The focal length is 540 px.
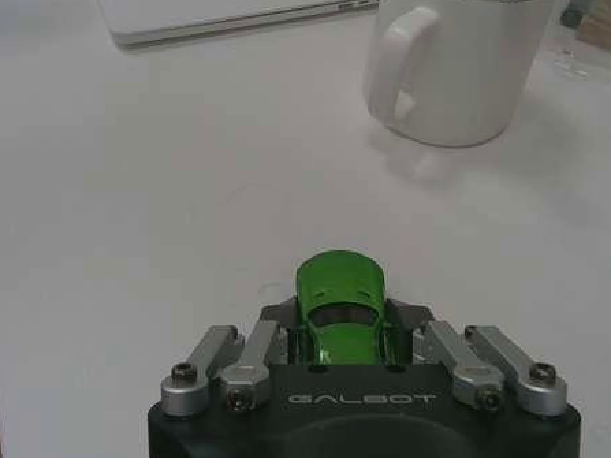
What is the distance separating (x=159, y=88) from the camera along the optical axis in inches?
12.44

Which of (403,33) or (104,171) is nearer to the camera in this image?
(403,33)

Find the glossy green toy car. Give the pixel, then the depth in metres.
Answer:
[341, 306], 0.195 metres

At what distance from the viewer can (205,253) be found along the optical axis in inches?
9.76

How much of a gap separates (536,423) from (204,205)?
185mm

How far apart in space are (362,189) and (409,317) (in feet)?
0.357

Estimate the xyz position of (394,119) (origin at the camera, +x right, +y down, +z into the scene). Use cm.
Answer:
(4.7, -5.8, 27.9)

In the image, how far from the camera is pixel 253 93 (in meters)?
0.318

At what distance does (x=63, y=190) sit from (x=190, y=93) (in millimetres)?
95

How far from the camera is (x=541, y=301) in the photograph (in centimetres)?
24.3

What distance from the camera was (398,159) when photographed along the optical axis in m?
0.293

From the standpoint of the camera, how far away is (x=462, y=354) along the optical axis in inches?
5.54

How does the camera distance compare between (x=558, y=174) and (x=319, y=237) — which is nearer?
(x=319, y=237)

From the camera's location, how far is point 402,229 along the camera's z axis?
264 millimetres

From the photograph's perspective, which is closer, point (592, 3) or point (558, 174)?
point (558, 174)

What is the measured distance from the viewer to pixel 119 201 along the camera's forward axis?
26.2 cm

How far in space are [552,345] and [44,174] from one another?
0.830ft

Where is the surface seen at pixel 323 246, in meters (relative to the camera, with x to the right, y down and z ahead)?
(0.009, 0.008, 0.254)
